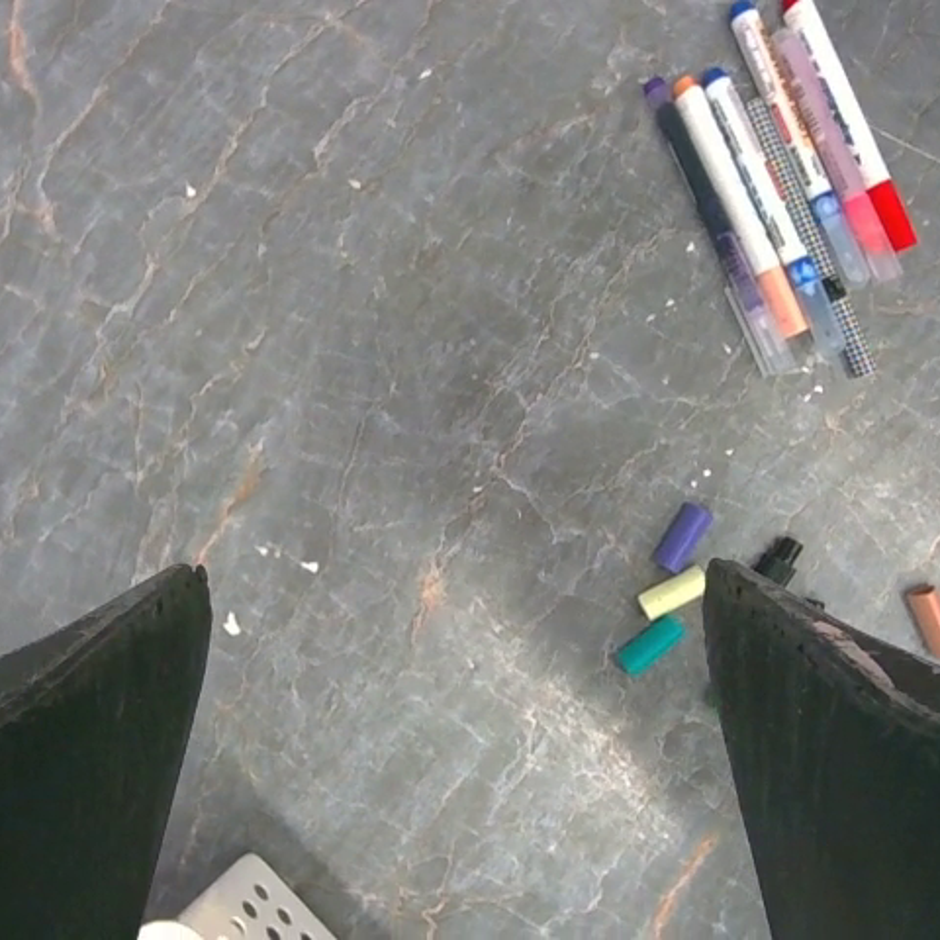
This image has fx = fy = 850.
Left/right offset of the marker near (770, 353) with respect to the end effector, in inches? Approximately 5.4 in right.
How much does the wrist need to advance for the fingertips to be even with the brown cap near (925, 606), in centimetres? That'd be 10.3 cm.
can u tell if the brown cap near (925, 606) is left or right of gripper The brown cap near (925, 606)? right.
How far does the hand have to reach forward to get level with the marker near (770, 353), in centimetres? The marker near (770, 353) is 19.2 cm ahead.
